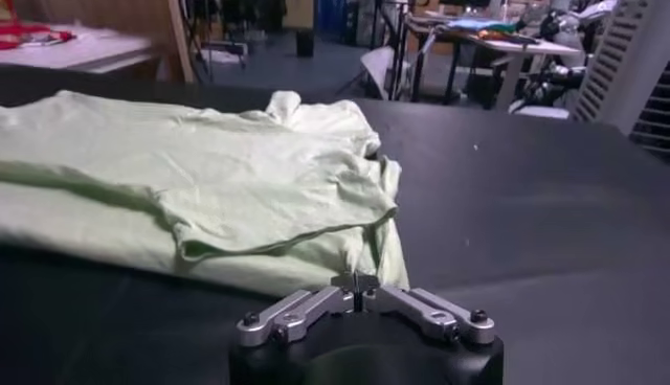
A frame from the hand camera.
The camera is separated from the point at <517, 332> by 23.0 cm.
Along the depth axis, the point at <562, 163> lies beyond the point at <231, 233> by 18.4 cm.
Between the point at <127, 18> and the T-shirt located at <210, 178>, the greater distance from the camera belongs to the point at <127, 18>.
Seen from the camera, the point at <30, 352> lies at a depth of 20.4 cm.
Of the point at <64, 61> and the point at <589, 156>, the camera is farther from the point at <64, 61>.
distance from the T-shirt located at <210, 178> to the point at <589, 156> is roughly 50.1 cm
